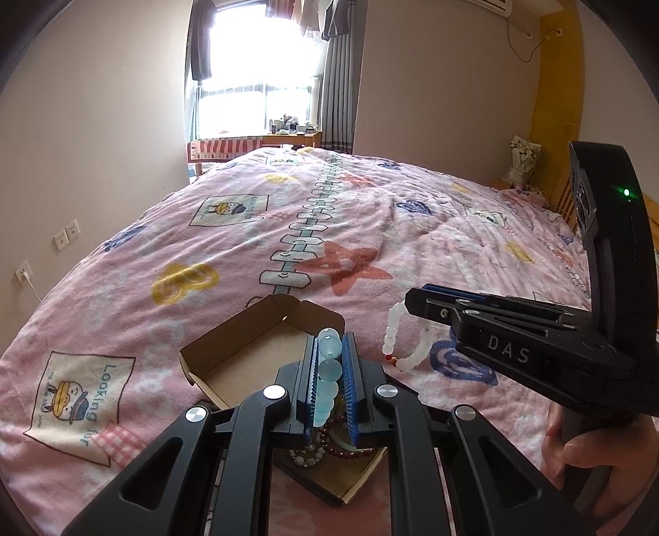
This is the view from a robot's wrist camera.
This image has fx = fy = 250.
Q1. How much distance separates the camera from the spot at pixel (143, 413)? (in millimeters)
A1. Approximately 201 mm.

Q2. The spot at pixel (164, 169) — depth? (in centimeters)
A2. Estimated at 144.9 cm.

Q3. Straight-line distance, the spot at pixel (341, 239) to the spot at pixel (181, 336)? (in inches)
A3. It comes to 14.3 in.

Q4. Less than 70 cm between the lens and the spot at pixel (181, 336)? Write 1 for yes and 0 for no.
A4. 1

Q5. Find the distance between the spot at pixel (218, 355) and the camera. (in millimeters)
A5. I'd estimate 269 mm.

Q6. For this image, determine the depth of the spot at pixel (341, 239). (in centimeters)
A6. Close to 53.0 cm.

